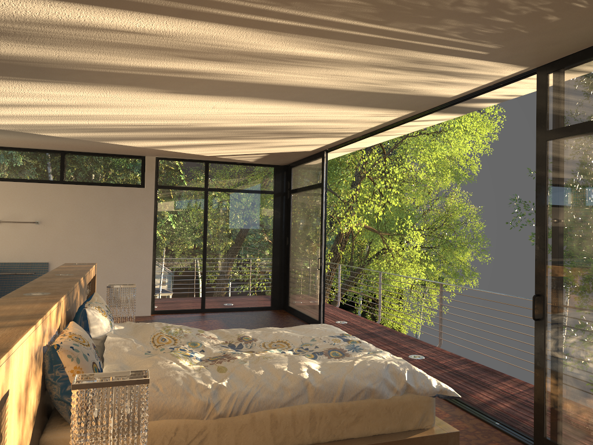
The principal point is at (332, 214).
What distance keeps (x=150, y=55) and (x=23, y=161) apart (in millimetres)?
6463

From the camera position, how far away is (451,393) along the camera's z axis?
2.95 m

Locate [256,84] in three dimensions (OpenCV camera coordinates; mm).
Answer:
(-427, -734, 2879)

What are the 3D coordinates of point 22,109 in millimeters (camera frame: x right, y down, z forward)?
(-1696, -574, 2801)

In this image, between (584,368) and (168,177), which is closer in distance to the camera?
(584,368)

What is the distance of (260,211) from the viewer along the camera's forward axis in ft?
28.6

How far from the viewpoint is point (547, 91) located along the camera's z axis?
129 inches

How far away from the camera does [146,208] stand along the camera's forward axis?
313 inches

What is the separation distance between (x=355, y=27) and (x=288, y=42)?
0.97 ft

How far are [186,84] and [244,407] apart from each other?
168 centimetres

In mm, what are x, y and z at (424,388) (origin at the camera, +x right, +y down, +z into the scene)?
(523, 989, 2918)

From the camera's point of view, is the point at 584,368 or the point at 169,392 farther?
the point at 584,368

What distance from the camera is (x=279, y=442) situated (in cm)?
259

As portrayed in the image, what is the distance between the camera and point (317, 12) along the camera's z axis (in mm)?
1901

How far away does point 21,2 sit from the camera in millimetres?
1526

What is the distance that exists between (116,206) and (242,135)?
392 centimetres

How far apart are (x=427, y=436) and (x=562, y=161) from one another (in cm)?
182

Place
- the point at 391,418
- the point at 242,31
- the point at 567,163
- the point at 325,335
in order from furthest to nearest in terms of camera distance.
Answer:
the point at 325,335 → the point at 567,163 → the point at 391,418 → the point at 242,31

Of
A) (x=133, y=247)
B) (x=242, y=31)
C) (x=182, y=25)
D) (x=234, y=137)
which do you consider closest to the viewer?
(x=182, y=25)

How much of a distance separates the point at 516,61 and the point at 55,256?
6.95 metres

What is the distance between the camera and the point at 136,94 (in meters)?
2.78

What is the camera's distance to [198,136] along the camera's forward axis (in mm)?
4501

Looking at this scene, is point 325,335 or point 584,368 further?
point 325,335
